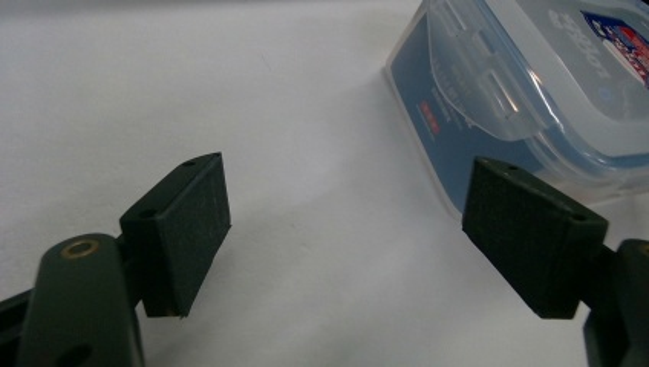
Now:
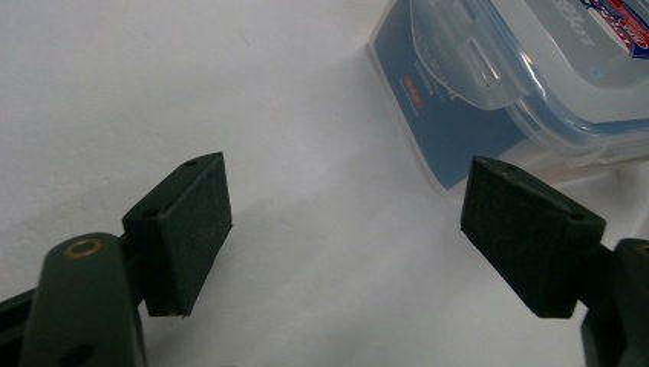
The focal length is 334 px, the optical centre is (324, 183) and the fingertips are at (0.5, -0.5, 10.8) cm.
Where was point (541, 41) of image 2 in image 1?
[558, 74]
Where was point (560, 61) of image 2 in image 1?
[578, 95]
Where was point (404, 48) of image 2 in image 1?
[422, 75]
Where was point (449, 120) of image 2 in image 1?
[465, 144]
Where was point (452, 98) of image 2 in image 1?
[469, 126]
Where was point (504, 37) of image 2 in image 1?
[522, 71]
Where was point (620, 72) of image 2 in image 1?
[637, 105]
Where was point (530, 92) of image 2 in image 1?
[549, 126]
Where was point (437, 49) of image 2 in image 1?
[454, 78]
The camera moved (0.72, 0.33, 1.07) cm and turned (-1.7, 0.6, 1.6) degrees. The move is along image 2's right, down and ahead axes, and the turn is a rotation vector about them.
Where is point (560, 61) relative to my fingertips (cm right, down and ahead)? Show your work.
In image 1: (578, 95)
Lens distortion: small
With the camera's turn undone = (578, 95) rotated by (1.7, -0.6, -1.6) degrees = (572, 78)
Parallax in y = 78 - 61 = 17 px
Pixels from centre = 78 - 183 = -105 px
Depth = (focal length × move down - pixels from centre × move ahead) / parallax = (334 × 0.33 - (-105) × 1.07) / 17 = (110.22 - (-112.35)) / 17 = 222.57 / 17 = 13.1 cm
Right of the camera ≈ 9.4 cm
Down from the camera ≈ -4.9 cm
Offset = (right, down, depth) - fingertips = (9.4, -4.9, 13.1) - (0.5, -0.5, 10.8) = (8.9, -4.4, 2.3) cm
Would closing now pinch that exact spot? no
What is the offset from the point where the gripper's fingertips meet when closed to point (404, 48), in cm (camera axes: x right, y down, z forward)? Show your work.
In image 1: (422, 75)
Lens distortion: small
With the camera's turn undone = (422, 75) rotated by (1.7, -0.6, -1.6) degrees = (416, 62)
Parallax in y = 62 - 48 = 14 px
Pixels from centre = 62 - 183 = -121 px
Depth = (focal length × move down - pixels from centre × move ahead) / parallax = (334 × 0.33 - (-121) × 1.07) / 14 = (110.22 - (-129.47)) / 14 = 239.69 / 14 = 17.1 cm
Right of the camera = (x - centre x) × depth / focal length = (404 - 324) × 17.1 / 334 = 4.1 cm
Down from the camera = (y - centre y) × depth / focal length = (48 - 183) × 17.1 / 334 = -6.9 cm
Offset = (right, down, depth) - fingertips = (4.1, -6.9, 17.1) - (0.5, -0.5, 10.8) = (3.6, -6.4, 6.3) cm
Would closing now pinch that exact spot? no
